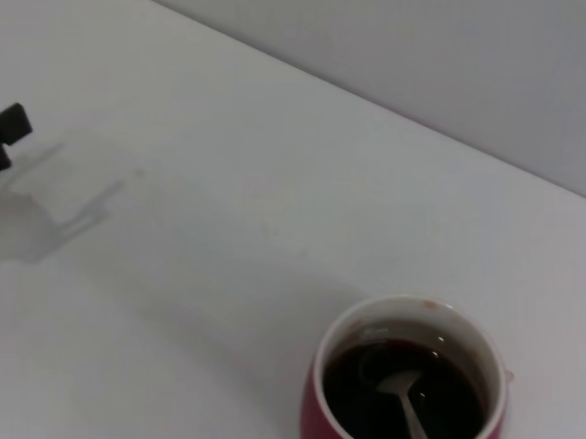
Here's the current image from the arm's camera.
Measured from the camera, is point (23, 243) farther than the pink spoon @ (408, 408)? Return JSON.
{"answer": true}
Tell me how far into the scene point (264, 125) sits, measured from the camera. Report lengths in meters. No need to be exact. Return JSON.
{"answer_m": 0.47}
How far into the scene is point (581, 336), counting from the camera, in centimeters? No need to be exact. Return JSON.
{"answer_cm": 35}
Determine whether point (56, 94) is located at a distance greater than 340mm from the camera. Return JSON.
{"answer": true}
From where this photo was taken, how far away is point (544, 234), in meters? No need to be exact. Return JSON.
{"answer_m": 0.39}
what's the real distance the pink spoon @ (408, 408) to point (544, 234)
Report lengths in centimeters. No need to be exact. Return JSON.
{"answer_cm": 18}
